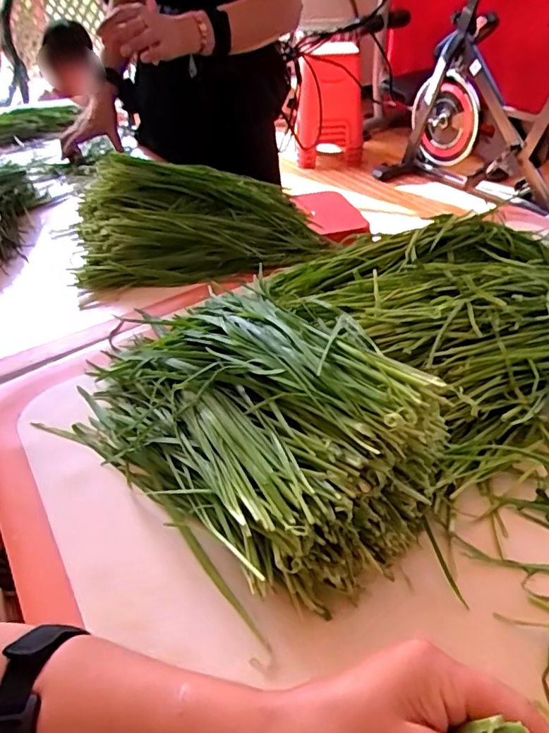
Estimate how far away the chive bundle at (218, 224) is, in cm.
73.7
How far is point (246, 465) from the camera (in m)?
0.39
